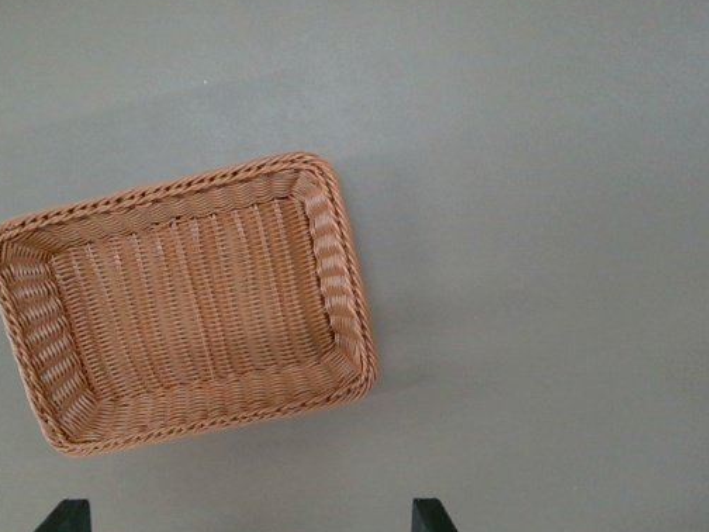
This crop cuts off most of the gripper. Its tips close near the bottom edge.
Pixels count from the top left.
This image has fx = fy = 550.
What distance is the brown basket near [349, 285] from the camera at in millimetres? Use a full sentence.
The scene depth at the brown basket near [349, 285] is 521 millimetres.

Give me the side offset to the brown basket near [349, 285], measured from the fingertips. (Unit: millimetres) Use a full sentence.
The side offset from the fingertips to the brown basket near [349, 285] works out to 69 millimetres to the right.

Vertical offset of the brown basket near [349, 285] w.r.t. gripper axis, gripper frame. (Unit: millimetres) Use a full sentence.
On the wrist cam picture, the brown basket near [349, 285] is away from where the fingers aim, vertically, by 49 millimetres up.

